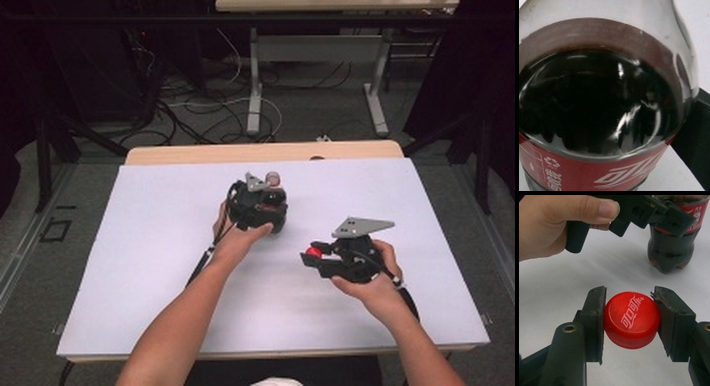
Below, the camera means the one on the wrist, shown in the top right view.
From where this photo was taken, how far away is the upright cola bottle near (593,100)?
Approximately 0.064 m
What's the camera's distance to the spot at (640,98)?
Approximately 0.068 m
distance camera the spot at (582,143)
Approximately 0.064 m
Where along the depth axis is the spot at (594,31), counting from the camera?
Approximately 0.064 m
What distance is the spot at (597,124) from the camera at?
Approximately 0.064 m
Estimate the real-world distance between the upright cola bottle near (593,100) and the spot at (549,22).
Approximately 0.024 m
